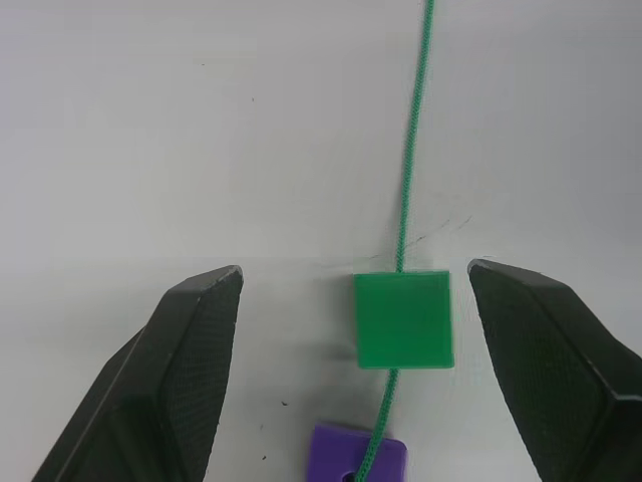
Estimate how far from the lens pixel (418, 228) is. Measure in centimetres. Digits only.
13
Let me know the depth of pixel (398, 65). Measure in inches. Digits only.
6
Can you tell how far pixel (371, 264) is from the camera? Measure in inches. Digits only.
5
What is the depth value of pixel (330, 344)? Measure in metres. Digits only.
0.13
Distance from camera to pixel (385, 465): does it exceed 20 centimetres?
no
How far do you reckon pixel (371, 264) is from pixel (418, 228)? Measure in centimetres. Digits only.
2
